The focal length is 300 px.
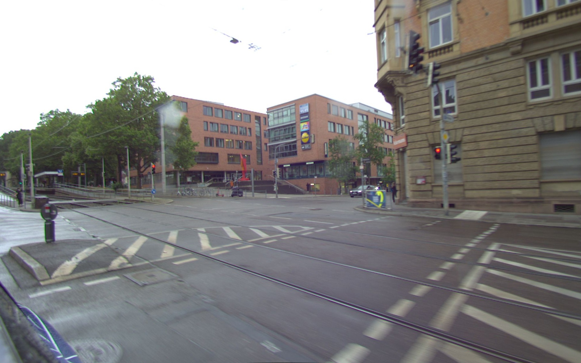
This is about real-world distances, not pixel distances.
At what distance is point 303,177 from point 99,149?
3285 cm

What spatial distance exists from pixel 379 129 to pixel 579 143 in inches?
1682

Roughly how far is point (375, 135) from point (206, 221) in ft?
148

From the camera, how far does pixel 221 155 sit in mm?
66726

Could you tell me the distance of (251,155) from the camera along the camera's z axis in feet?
241

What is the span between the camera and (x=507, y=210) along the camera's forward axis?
13.9 metres

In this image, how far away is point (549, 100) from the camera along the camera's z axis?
13.0m

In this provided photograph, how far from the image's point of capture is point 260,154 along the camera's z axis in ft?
250

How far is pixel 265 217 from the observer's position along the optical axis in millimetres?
15331

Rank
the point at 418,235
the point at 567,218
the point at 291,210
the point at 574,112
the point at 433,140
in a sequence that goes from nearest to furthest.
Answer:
the point at 418,235
the point at 567,218
the point at 574,112
the point at 433,140
the point at 291,210

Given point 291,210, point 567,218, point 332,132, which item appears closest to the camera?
point 567,218

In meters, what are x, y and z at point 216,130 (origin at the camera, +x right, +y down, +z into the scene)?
(-15.37, -10.77, 66.96)

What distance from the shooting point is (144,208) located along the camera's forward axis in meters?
23.0

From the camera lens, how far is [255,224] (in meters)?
12.2

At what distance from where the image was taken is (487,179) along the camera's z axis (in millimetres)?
14481

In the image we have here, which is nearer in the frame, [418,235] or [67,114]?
[418,235]

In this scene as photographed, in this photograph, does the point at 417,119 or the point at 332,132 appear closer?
the point at 417,119

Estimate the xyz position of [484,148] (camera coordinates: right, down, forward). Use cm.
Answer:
(959, -150, 1459)

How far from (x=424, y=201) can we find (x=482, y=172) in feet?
9.88

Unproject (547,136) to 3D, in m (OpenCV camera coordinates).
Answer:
(11.46, -1.86, 13.23)

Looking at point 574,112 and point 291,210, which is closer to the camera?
point 574,112

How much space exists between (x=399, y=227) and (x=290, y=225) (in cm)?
399

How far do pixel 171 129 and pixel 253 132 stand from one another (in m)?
29.2
